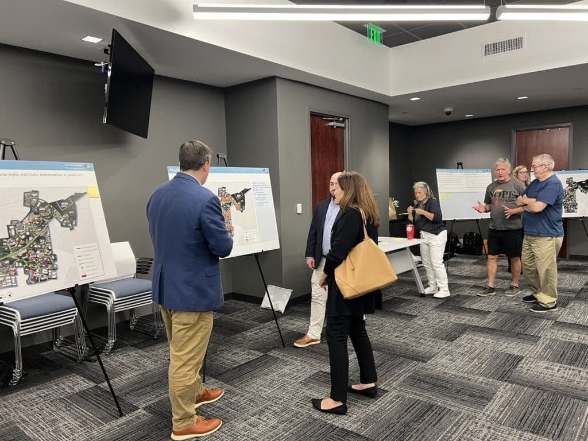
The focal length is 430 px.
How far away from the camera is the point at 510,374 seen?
2.83 meters

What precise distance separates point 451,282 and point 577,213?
7.71 ft

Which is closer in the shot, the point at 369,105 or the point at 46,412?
the point at 46,412

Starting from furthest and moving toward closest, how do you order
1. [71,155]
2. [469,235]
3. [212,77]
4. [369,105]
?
[469,235]
[369,105]
[212,77]
[71,155]

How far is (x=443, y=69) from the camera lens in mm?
5465

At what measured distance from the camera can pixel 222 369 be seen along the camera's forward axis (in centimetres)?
302

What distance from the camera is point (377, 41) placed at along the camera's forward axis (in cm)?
538

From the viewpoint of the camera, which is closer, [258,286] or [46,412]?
[46,412]

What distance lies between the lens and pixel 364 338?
2373mm

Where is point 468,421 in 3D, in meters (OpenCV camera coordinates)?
(0.92, 1.07, 2.27)

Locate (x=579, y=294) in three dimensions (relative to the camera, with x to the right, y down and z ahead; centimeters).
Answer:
(319, 82, 477)

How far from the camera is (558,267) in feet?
20.7

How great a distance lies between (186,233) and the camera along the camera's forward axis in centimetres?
204

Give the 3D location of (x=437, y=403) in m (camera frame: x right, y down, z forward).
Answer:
(0.83, 1.05, 2.46)

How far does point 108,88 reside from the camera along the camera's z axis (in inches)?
118

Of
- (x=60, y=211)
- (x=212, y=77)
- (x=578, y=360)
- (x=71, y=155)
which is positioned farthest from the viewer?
(x=212, y=77)

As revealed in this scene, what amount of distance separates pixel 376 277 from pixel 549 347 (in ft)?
6.50

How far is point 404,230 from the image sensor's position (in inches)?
297

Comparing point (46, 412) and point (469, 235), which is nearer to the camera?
point (46, 412)

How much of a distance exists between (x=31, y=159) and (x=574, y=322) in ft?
15.8

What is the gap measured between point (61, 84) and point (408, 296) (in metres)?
4.06

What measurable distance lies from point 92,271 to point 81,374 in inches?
42.0

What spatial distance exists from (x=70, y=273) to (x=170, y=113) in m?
2.56
